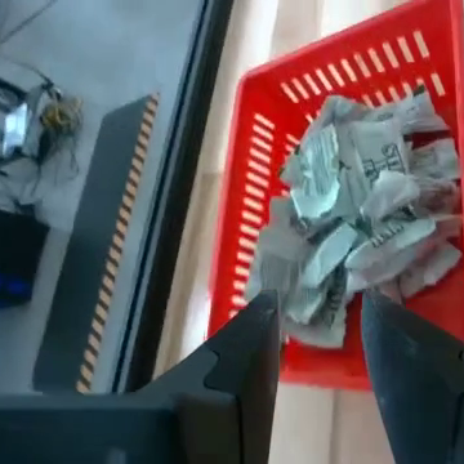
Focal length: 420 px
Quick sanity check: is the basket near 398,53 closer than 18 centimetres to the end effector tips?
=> yes
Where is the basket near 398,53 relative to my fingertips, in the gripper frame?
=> 4.2 centimetres right, 6.9 centimetres up and 10.9 centimetres forward
